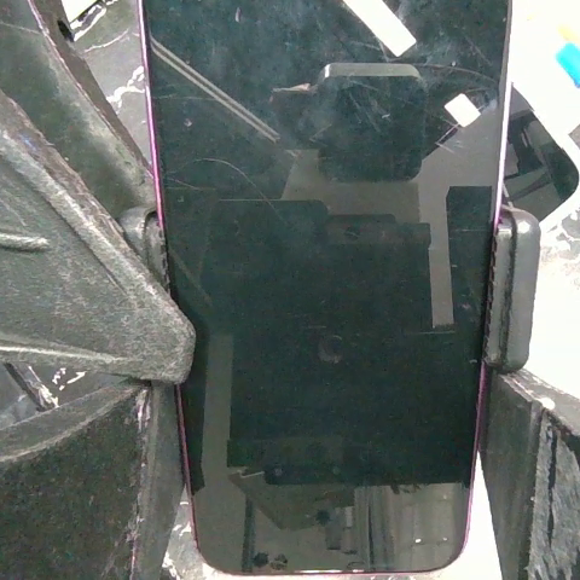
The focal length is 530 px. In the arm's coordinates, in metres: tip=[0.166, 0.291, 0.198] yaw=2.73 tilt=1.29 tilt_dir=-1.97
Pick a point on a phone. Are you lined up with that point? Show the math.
Phone: at (329, 102)
Going straight down, the gripper lands at: (335, 357)
Error right in the picture ≈ 0.004 m
Error up in the picture ≈ 0.024 m
Picture right, in the arm's axes = (cos(yaw), sin(yaw)) = (cos(2.73), sin(2.73)) = (-0.916, 0.400)
Picture up, in the arm's axes = (-sin(yaw), cos(yaw)) = (-0.400, -0.916)
Move = error right × picture right + error up × picture up = 0.004 × (-0.916, 0.400) + 0.024 × (-0.400, -0.916) = (-0.013, -0.020) m
Goal = tip + move = (0.166, 0.291) + (-0.013, -0.020) = (0.153, 0.271) m
Distance to move = √((-0.013)² + (-0.020)²) = 0.024 m
Lined up (within 0.02 m)? 0.024 ≥ 0.02, so no
